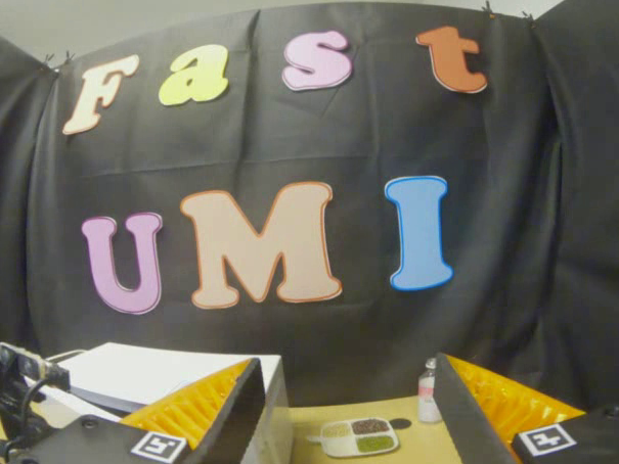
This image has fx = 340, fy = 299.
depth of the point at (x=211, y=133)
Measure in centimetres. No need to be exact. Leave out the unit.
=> 82
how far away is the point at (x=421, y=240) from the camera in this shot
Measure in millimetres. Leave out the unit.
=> 773
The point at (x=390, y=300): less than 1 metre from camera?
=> Yep.
